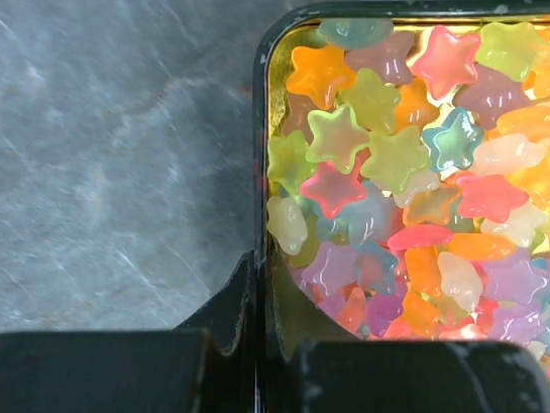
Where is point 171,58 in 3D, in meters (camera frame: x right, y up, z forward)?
(-0.035, 0.050, 0.134)

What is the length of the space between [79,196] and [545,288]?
0.180 metres

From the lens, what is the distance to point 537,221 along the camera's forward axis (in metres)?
0.139

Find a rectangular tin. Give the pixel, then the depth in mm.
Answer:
[263, 120], 132 mm

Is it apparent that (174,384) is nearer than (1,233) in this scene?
Yes

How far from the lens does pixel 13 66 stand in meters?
0.136

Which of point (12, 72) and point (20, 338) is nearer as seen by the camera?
point (20, 338)

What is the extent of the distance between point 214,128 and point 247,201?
30 millimetres

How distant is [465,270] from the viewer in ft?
0.471

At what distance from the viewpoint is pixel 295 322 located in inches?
3.28

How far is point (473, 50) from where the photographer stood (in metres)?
0.124

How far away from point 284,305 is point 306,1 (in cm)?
9.6

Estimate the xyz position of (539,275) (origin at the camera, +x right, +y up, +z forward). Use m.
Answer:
(0.097, -0.025, 0.145)

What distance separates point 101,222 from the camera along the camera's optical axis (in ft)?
0.509

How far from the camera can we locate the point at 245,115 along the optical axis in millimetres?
140

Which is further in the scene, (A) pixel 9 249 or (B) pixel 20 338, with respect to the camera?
(A) pixel 9 249

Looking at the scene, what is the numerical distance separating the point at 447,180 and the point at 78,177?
0.441ft

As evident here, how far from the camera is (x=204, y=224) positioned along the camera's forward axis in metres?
0.154
